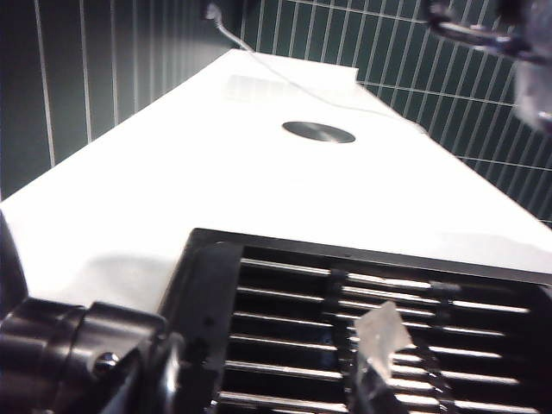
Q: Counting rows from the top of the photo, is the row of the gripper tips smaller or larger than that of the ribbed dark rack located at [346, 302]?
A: larger
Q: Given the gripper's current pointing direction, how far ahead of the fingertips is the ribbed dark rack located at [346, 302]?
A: 9.0 inches
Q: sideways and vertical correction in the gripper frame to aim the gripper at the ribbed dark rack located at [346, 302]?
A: 2.7 inches to the right and 7.5 inches down
